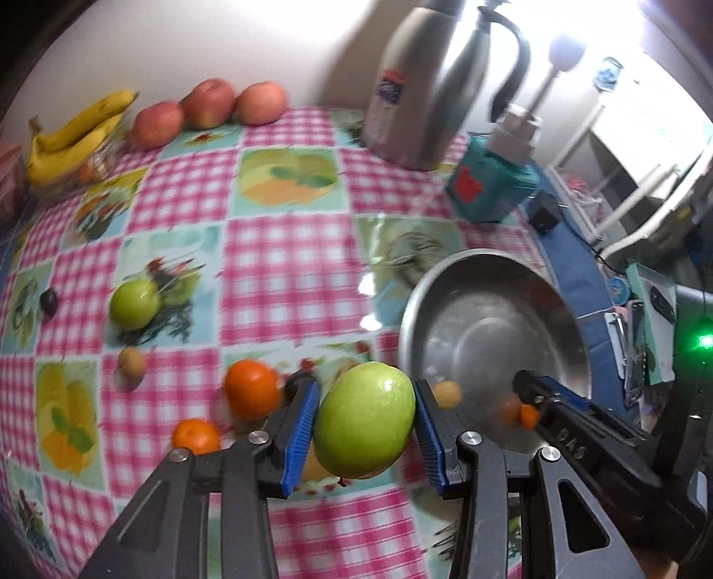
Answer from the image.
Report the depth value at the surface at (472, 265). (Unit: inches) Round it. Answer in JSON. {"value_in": 9}
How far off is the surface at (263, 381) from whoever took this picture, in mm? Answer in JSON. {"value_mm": 155}
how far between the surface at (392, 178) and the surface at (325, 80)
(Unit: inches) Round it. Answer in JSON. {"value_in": 9}
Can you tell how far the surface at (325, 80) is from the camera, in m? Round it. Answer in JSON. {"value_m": 0.30}
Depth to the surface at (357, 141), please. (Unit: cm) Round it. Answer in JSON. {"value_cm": 32}
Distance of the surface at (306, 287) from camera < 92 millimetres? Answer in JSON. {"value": false}
